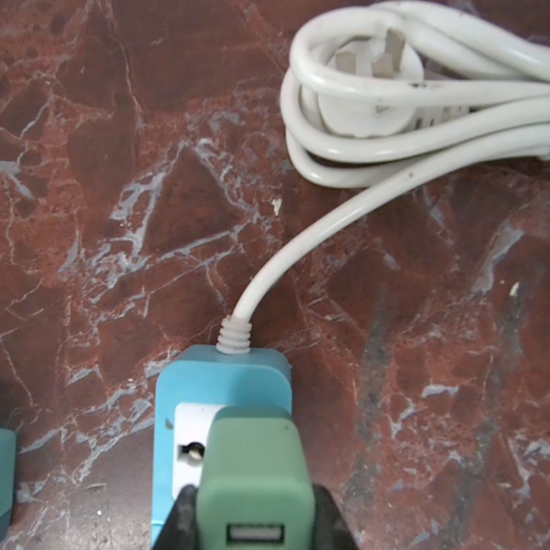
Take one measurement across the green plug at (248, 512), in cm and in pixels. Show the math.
Real size ≈ 2.5 cm
Edge pixels: (196, 512), (314, 512)
Size in pixels = 314 - 196 = 118 px
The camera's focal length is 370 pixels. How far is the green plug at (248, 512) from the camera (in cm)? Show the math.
Depth = focal length × real size / size in pixels = 370 × 2.5 / 118 = 7.8 cm
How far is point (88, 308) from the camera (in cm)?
16.7
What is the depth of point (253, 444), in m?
0.097
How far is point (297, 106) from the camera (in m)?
0.135
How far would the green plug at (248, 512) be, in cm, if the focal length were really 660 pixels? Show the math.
Depth = focal length × real size / size in pixels = 660 × 2.5 / 118 = 14.0 cm
